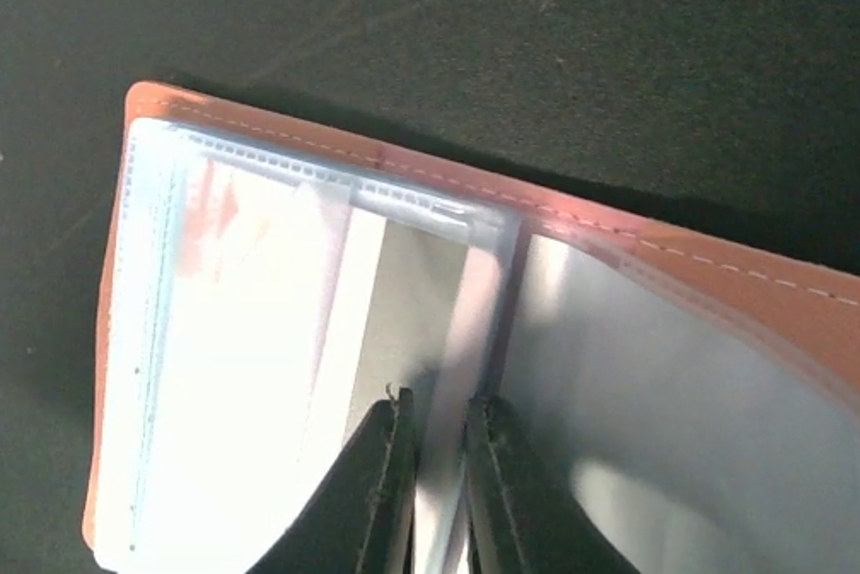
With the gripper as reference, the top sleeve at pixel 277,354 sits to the left.
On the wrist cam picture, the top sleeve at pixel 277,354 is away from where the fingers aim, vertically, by 0.4 cm up.
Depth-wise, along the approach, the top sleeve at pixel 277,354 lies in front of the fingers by 1.2 cm.
